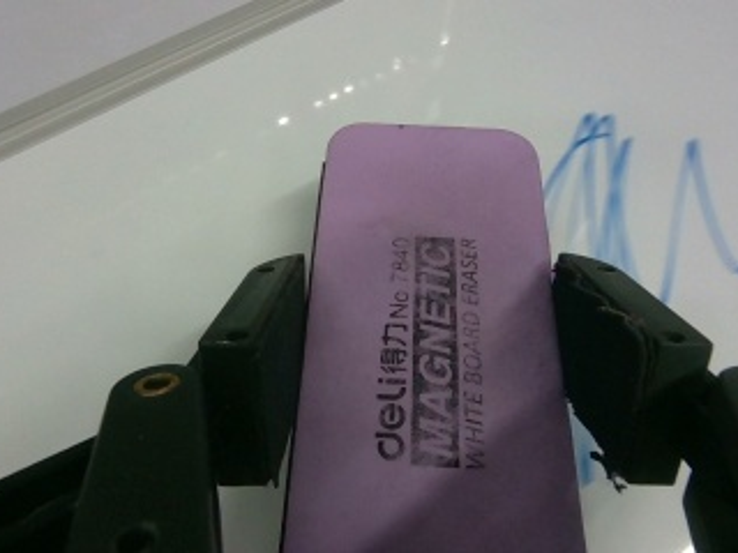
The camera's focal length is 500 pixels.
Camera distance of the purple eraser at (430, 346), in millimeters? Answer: Around 86 millimeters.
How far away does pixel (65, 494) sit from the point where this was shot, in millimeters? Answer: The depth is 63 millimeters.
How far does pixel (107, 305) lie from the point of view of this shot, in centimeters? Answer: 13.3 centimeters or so.
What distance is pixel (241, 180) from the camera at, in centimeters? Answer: Around 15.0 centimeters.
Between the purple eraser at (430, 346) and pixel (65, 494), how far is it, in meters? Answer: Looks like 0.055 meters.
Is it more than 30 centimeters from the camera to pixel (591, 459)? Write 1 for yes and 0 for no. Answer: 0
